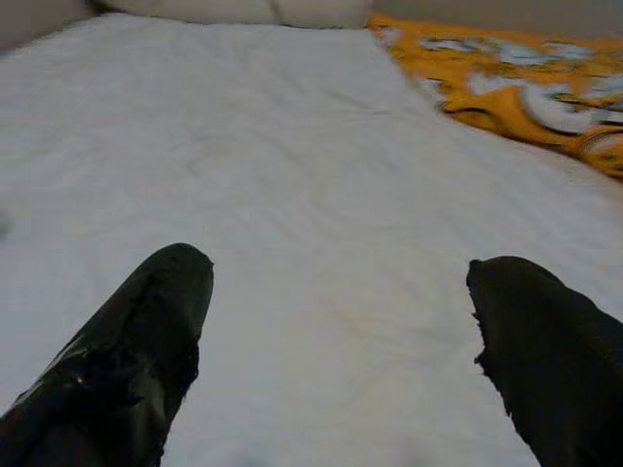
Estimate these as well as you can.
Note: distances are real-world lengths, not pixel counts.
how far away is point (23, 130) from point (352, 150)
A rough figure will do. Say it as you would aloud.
forty-one centimetres
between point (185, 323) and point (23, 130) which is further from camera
point (23, 130)
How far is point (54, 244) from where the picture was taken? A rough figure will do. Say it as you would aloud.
thirty-three centimetres
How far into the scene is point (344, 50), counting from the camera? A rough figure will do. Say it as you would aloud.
eighty-nine centimetres
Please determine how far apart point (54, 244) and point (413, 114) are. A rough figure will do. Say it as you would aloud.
fifty-one centimetres
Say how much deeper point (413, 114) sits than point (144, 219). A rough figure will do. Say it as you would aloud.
twenty-five centimetres
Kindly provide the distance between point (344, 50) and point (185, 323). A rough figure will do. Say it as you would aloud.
ninety-two centimetres
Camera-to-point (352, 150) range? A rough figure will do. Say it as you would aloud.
fifty-two centimetres
